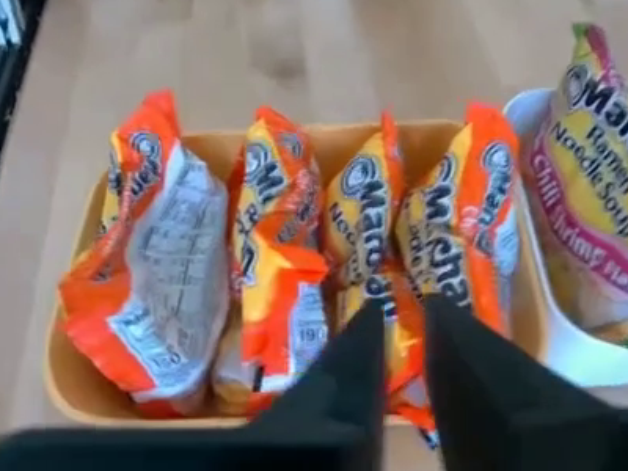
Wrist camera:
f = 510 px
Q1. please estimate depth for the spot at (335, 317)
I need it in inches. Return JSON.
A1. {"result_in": 8.6}

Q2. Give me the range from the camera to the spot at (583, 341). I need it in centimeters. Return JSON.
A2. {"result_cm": 19.1}

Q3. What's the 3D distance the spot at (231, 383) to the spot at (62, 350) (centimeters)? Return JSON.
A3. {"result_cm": 6.9}

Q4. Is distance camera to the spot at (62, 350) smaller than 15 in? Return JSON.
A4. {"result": true}

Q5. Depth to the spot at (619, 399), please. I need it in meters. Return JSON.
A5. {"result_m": 0.243}

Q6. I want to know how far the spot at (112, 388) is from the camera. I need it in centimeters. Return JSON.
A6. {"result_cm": 22.4}

